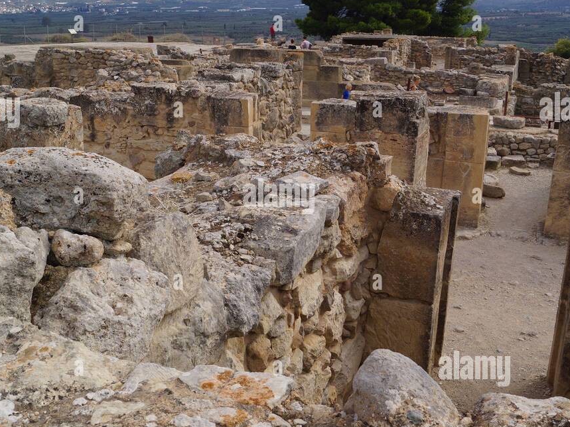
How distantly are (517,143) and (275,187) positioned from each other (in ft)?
32.8

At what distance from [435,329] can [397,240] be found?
1.00m

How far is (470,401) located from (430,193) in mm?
1902

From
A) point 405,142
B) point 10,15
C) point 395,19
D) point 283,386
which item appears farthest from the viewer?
point 10,15

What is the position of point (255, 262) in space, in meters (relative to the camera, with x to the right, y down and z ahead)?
(-0.19, 0.31, 3.84)

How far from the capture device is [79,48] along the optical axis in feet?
56.4

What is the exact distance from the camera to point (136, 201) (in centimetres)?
322

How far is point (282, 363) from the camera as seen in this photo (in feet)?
13.0

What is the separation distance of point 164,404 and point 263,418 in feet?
1.17

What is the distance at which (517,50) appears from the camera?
22633mm

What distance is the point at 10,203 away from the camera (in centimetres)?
310

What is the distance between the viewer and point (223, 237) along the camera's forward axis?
13.5ft

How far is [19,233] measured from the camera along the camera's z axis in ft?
9.37

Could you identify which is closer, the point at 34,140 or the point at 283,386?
the point at 283,386

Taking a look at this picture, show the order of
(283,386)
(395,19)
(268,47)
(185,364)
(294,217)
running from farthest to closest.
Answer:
(395,19), (268,47), (294,217), (185,364), (283,386)

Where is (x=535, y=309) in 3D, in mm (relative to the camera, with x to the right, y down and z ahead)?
(3037, 1163, 7519)

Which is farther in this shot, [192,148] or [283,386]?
[192,148]

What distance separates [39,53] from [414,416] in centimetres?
1571

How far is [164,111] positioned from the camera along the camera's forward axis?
8.67m

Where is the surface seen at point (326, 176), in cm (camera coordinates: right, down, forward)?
(36, -33, 542)

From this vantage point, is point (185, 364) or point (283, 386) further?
point (185, 364)

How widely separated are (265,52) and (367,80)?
2.90 metres

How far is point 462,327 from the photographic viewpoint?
703 centimetres
